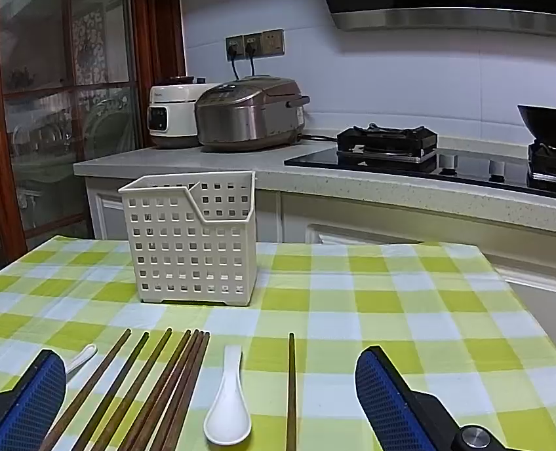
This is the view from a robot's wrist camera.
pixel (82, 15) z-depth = 128.8 cm.
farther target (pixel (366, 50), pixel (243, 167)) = Pixel (366, 50).
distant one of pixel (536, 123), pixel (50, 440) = Pixel (536, 123).
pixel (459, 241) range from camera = 65.3 cm.
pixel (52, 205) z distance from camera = 131.6 cm.
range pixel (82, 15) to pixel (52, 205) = 76.3 cm.
